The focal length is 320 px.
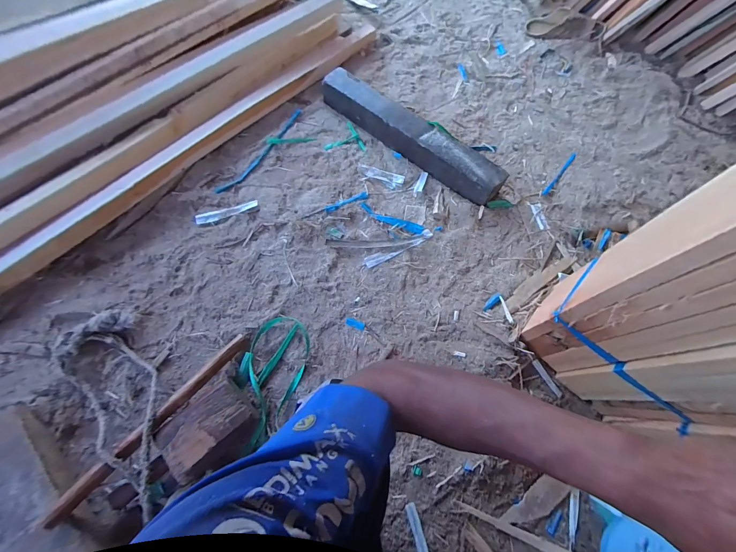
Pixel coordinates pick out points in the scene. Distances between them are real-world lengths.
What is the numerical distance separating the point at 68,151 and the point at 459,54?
1359 mm

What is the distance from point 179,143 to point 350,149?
0.528m

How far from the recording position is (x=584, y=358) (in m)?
0.706

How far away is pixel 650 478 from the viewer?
0.722 feet

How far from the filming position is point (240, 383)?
77.7 cm

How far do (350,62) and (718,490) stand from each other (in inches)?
57.38

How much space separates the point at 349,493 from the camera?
0.791 ft

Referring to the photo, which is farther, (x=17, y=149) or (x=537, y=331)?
(x=17, y=149)

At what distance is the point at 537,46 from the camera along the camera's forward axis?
124.5cm

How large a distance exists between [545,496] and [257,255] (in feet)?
2.941

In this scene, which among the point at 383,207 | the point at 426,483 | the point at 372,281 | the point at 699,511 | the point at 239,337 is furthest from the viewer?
the point at 383,207

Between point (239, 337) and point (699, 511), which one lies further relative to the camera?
point (239, 337)

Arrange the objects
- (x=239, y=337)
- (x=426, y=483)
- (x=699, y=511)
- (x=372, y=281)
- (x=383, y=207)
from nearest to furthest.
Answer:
(x=699, y=511) < (x=426, y=483) < (x=239, y=337) < (x=372, y=281) < (x=383, y=207)

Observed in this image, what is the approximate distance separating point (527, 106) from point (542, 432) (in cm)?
121.9

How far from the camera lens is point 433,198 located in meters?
0.976

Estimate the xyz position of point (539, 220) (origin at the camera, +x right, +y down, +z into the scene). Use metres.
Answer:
(0.503, -0.163, 0.947)

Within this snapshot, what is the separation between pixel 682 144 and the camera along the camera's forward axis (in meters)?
1.025

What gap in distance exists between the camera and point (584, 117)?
1.100 meters

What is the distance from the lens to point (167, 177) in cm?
96.3

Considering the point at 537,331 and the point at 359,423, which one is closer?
the point at 359,423

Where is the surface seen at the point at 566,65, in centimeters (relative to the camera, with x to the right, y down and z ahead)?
(74.1, -78.5, 120.0)

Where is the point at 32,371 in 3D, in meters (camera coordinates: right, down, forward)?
(-0.770, 0.219, 0.739)

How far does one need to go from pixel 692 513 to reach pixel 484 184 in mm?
810
